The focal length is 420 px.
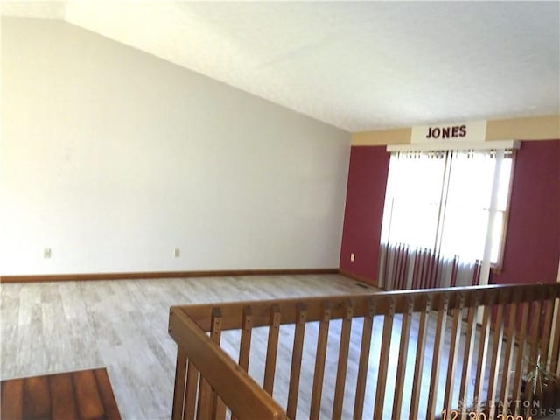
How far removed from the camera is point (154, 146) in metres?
5.43

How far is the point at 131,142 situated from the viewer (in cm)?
529

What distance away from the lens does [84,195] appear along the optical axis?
5086 millimetres

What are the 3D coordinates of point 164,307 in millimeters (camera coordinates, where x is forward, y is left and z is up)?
(4410, 1225, -1031)

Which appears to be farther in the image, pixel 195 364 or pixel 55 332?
pixel 55 332

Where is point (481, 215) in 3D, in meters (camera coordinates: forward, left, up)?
(4.62, -2.23, -0.06)

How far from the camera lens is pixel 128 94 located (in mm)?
5223

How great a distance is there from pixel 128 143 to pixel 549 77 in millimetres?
4508

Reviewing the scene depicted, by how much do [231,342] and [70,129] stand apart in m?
3.23

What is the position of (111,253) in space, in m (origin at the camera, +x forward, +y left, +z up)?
(5.30, 2.14, -0.55)

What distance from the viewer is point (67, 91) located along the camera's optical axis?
16.1 feet

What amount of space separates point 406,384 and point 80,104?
15.1ft

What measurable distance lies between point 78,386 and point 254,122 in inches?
180

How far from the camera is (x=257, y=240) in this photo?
20.6 ft

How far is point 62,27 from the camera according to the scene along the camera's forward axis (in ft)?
15.8

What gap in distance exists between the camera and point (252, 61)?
15.3 feet

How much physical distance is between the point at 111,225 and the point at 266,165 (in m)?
2.30

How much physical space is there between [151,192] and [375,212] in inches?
127

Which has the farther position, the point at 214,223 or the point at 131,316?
the point at 214,223

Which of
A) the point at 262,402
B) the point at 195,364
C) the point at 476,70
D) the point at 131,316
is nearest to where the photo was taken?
the point at 262,402

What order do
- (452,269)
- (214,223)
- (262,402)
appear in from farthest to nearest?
(214,223) > (452,269) > (262,402)

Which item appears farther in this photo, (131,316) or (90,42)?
(90,42)

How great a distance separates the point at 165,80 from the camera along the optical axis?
5422 mm
